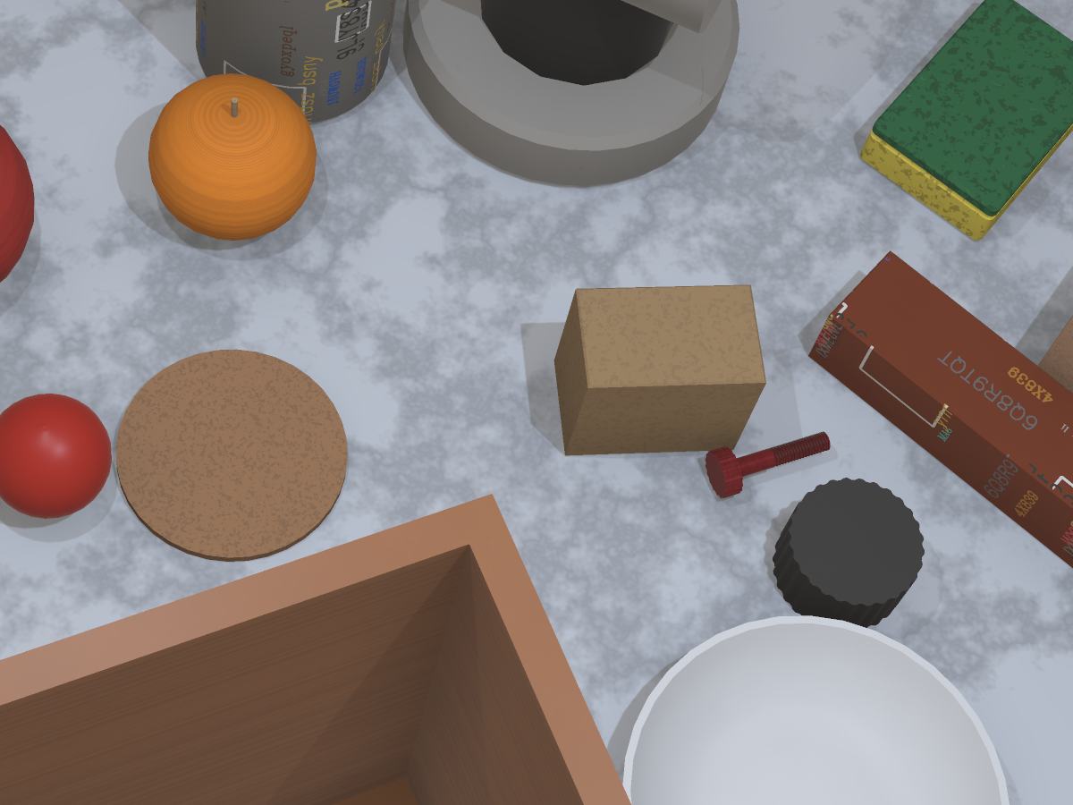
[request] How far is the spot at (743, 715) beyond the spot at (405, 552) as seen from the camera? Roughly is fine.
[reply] around 22 cm
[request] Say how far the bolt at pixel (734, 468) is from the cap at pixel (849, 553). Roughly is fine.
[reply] around 6 cm
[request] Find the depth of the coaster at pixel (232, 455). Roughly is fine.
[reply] around 89 cm
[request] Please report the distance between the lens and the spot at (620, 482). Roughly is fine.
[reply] around 92 cm
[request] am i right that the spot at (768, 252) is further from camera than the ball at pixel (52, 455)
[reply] yes
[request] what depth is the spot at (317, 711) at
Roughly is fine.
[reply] around 73 cm
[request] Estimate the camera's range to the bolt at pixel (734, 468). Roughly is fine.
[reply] around 90 cm
